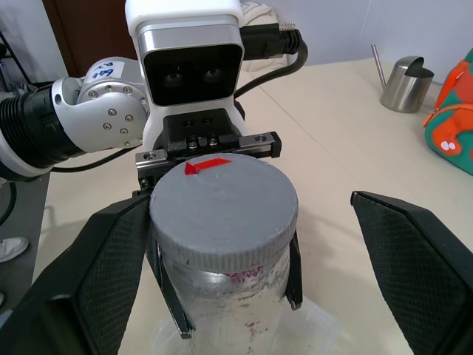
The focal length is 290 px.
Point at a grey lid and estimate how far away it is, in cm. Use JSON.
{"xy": [225, 218], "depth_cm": 9.1}
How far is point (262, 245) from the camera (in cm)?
8.3
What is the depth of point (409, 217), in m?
0.074
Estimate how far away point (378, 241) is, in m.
0.088
